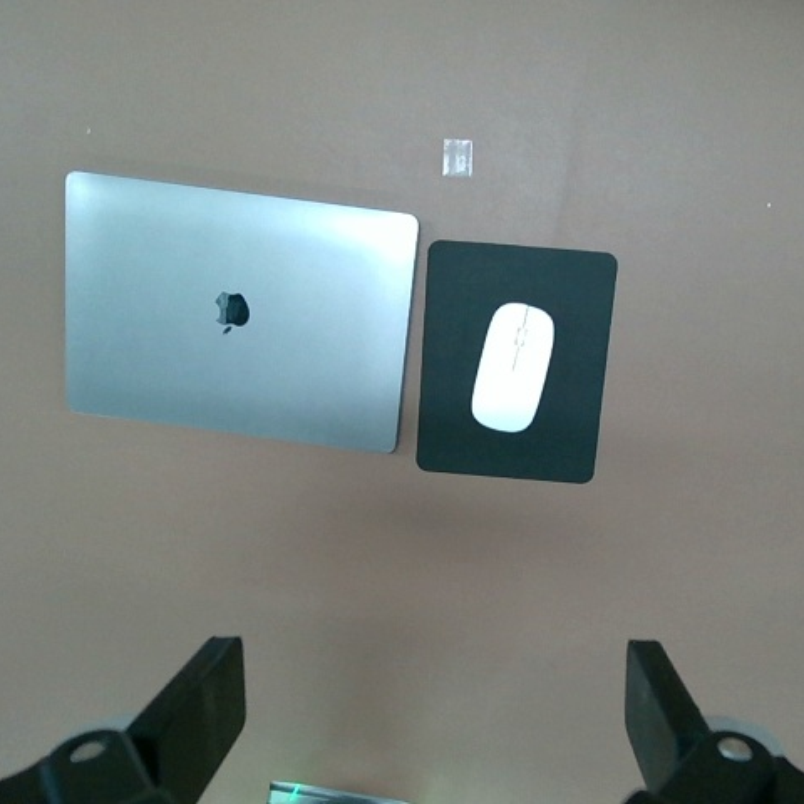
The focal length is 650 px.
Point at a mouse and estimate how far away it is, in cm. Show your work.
Location: (518, 344)
Opposite edges: (497, 429), (528, 305)
Size in pixels = √((528 − 497)² + (429 − 305)²) = 128 px
Physical size ≈ 11.3 cm
Depth = focal length × physical size ÷ size in pixels = 650 × 11.3 ÷ 128 = 57.4 cm
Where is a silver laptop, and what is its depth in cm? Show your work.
Location: (247, 314)
Opposite edges: (65, 290), (406, 334)
Size in pixels = √((406 − 65)² + (334 − 290)²) = 344 px
Physical size ≈ 30.5 cm
Depth = focal length × physical size ÷ size in pixels = 650 × 30.5 ÷ 344 = 57.6 cm
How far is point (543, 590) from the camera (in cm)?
62.1
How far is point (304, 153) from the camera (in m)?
0.545
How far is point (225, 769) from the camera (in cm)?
67.3
